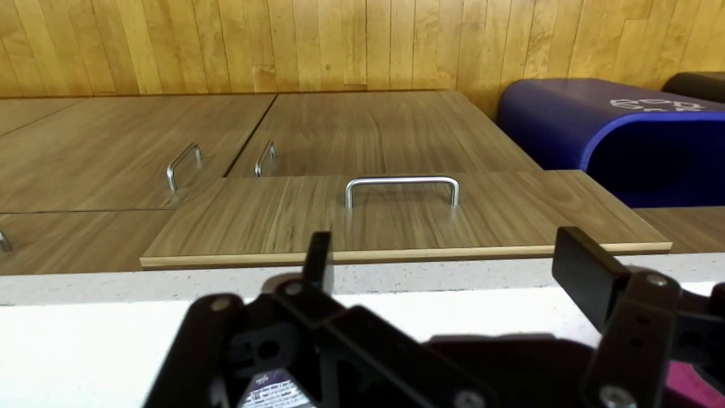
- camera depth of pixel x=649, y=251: 34.5cm.
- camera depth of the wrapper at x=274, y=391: 29.8cm.
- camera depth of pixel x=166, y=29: 93.8cm.
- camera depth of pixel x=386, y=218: 38.2cm.
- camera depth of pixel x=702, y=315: 11.1cm.
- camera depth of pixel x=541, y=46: 99.4cm.
